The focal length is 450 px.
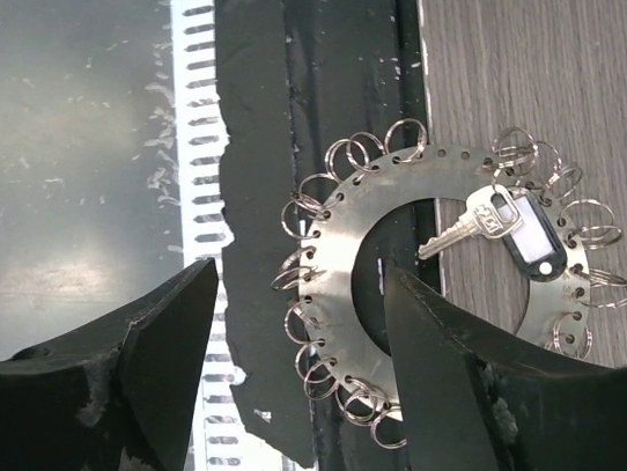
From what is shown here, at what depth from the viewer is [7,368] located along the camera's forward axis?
0.065 meters

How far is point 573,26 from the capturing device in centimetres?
22.1

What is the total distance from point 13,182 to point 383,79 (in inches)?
9.06

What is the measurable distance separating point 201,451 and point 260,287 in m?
0.096

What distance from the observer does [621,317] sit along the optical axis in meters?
0.214

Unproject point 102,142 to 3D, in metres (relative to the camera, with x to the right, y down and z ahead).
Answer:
(-0.125, -0.055, 0.263)

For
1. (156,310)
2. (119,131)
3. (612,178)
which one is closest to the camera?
(156,310)

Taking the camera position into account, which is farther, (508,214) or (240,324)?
(240,324)

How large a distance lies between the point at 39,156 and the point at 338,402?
226 millimetres

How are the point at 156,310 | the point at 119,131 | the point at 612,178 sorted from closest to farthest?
the point at 156,310 < the point at 612,178 < the point at 119,131

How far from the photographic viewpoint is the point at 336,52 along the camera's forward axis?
0.241 metres

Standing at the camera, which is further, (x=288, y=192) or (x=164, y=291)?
(x=288, y=192)

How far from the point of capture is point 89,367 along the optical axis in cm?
6.6

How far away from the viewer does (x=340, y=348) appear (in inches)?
9.12

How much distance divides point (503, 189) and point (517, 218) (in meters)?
0.015

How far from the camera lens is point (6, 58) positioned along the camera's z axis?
277 millimetres

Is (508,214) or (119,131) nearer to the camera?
(508,214)

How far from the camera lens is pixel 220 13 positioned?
0.823ft

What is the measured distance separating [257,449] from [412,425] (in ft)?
0.503

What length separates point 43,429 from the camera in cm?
5.6

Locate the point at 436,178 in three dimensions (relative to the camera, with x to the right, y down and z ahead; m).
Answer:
(0.062, -0.029, 0.228)

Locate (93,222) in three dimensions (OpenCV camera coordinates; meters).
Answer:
(-0.129, -0.007, 0.262)
